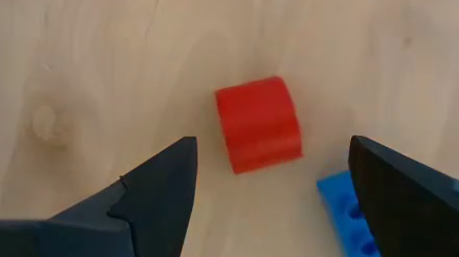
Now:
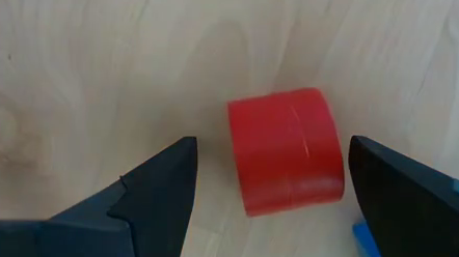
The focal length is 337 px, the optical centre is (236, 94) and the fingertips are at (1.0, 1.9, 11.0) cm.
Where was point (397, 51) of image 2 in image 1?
[335, 47]
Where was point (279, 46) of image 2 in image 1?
[250, 47]
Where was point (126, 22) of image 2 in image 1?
[137, 34]
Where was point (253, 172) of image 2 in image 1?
[237, 142]
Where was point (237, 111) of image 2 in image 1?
[222, 97]
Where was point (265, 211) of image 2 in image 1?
[247, 170]
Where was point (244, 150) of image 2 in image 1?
[230, 126]
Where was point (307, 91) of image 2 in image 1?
[273, 79]
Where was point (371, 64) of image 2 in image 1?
[317, 57]
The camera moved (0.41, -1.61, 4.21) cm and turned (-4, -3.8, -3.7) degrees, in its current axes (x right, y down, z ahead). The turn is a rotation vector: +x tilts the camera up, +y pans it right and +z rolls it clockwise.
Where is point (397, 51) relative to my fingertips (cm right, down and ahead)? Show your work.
Same point in image 1: (335, 47)
Lens distortion: small
With the camera's turn undone = (335, 47) rotated by (4, 3.8, 3.7) degrees = (365, 29)
Shift in x = 365 - 397 = -32 px
Pixels from centre = 365 - 236 = 129 px
Depth = (focal length · move right - pixels from centre · move ahead) / shift = (337 · 0.41 - 129 · 4.21) / (-32) = (138.17 - 543.09) / (-32) = -404.92 / (-32) = 12.7 cm
Right of the camera = (x - centre x) · depth / focal length = (397 - 236) · 12.7 / 337 = 6.1 cm
Down from the camera = (y - centre y) · depth / focal length = (51 - 94) · 12.7 / 337 = -1.6 cm
From the fingertips = (right, down, depth) - fingertips = (6.1, -1.6, 12.7) - (1.0, 1.9, 11.0) = (5.1, -3.5, 1.7) cm
Would closing now pinch that exact spot? no
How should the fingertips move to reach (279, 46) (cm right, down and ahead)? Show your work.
Same point in image 1: (250, 47)
Lens distortion: small
With the camera's turn undone = (250, 47) rotated by (4, 3.8, 3.7) degrees = (277, 24)
Shift in y = 24 - 46 = -22 px
Pixels from centre = 24 - 94 = -70 px
Depth = (focal length · move down - pixels from centre · move ahead) / shift = (337 · (-1.61) - (-70) · 4.21) / (-22) = (-542.57 - (-294.7)) / (-22) = -247.87 / (-22) = 11.3 cm
Right of the camera = (x - centre x) · depth / focal length = (279 - 236) · 11.3 / 337 = 1.4 cm
Down from the camera = (y - centre y) · depth / focal length = (46 - 94) · 11.3 / 337 = -1.6 cm
From the fingertips = (right, down, depth) - fingertips = (1.4, -1.6, 11.3) - (1.0, 1.9, 11.0) = (0.4, -3.5, 0.3) cm
Would closing now pinch that exact spot? no
